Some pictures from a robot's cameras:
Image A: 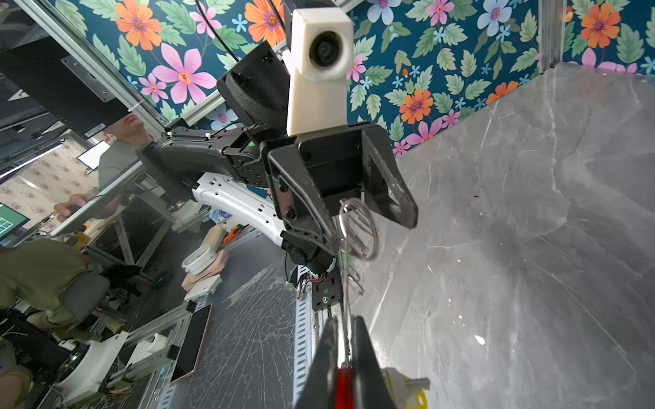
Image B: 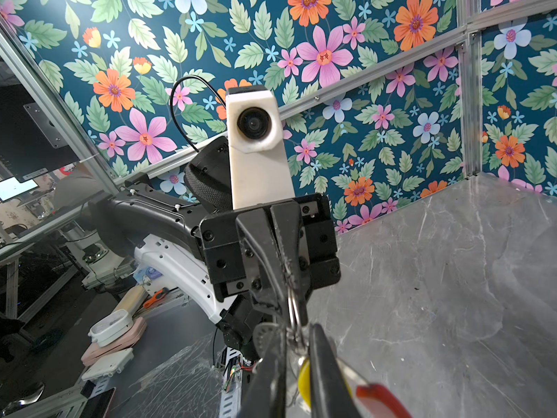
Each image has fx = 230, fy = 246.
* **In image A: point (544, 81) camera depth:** 0.606 metres
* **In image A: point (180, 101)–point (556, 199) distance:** 0.859 metres
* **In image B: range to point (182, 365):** 0.587 metres
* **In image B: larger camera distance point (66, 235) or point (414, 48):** point (66, 235)
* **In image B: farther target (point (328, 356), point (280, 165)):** point (280, 165)
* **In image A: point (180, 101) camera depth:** 0.608 metres
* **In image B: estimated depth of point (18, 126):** 0.647 metres
